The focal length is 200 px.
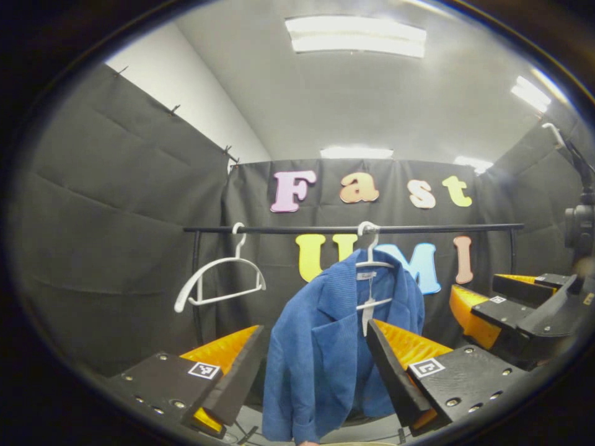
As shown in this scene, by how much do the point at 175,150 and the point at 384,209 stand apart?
51.08 inches

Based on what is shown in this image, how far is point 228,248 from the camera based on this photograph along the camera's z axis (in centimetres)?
114.6

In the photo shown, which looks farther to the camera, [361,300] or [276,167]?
[276,167]

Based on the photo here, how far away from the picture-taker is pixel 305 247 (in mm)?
1068

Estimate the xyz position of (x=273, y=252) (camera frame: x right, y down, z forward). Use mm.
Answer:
(-135, 187, 1095)

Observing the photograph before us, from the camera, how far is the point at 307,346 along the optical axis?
10.36 inches

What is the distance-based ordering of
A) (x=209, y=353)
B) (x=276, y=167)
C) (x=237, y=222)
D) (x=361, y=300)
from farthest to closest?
(x=276, y=167), (x=237, y=222), (x=361, y=300), (x=209, y=353)

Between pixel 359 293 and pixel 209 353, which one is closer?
pixel 209 353

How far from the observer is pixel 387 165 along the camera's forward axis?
1.197m

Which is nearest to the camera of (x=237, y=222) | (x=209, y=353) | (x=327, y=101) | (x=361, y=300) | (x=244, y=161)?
(x=209, y=353)

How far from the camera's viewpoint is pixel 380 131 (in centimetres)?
220.2

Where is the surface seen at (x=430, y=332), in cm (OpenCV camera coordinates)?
(67.4, 64.4, 69.9)

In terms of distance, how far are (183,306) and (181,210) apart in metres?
0.885

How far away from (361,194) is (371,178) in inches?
6.22

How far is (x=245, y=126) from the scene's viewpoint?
224.0cm

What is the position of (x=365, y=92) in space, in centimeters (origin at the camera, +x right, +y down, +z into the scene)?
(70.5, -161.8, 161.7)

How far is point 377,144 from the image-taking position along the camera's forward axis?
2485mm

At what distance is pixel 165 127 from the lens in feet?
2.736

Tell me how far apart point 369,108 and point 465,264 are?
2094 millimetres

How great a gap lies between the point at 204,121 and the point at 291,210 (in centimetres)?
133.0

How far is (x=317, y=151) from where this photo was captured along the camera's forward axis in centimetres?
298.4

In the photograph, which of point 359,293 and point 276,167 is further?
point 276,167

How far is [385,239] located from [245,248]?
2.606 ft
